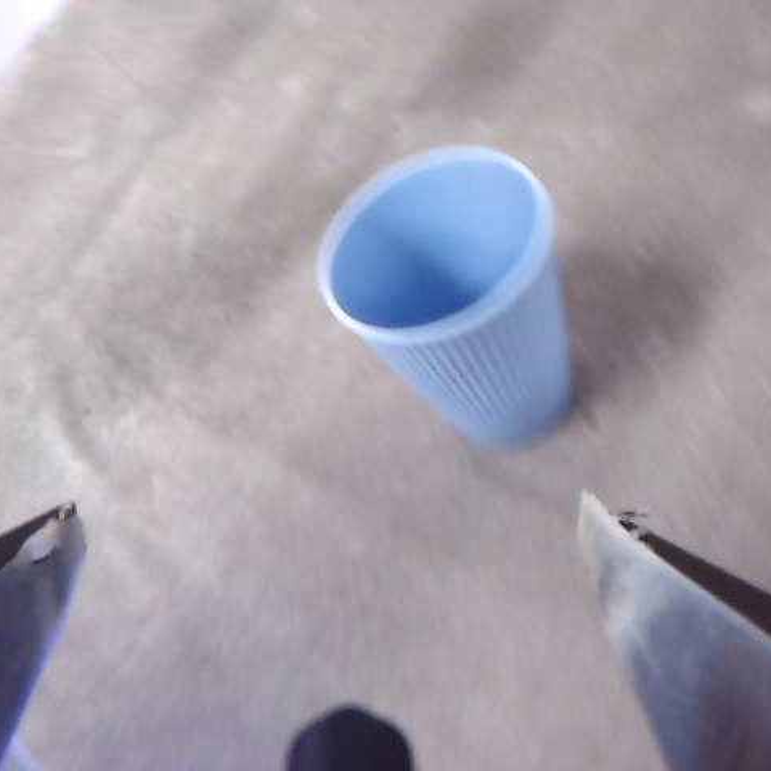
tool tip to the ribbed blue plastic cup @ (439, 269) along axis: 0.19 meters
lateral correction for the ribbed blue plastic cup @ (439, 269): Right
